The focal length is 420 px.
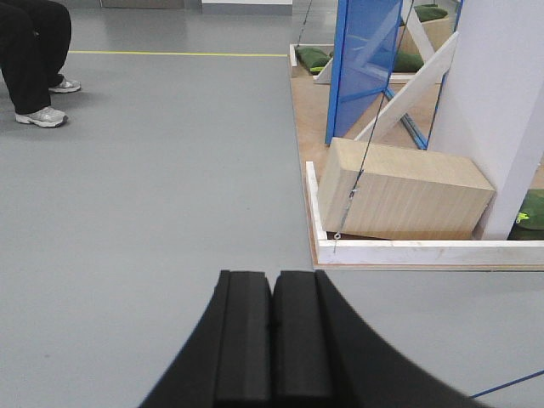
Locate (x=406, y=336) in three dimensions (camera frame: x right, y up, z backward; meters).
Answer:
(0.380, -0.409, -1.181)

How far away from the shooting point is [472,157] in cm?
150.3

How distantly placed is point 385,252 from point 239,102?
1.578m

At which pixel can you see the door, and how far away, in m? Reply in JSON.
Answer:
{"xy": [365, 59], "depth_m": 2.144}

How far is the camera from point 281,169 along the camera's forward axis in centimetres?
196.1

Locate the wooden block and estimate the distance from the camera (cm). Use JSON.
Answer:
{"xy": [408, 200], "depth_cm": 134.8}

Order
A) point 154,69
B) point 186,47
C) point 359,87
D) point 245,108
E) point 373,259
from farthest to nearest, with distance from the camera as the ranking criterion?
point 186,47, point 154,69, point 245,108, point 359,87, point 373,259

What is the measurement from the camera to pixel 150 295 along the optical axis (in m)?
1.305

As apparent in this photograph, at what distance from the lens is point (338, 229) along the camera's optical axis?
1.417m

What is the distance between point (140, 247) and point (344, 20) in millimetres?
1200

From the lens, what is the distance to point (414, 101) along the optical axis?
5.823ft

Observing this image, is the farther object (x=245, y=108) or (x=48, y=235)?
(x=245, y=108)

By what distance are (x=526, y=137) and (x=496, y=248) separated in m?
0.370

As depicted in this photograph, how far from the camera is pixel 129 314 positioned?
1.241 meters

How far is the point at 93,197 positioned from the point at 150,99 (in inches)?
42.94

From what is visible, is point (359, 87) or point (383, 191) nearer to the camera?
point (383, 191)

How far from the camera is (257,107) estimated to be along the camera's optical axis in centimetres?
257.3

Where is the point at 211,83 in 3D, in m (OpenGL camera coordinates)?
(-0.409, 0.736, -2.920)

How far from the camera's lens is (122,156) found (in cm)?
204.5
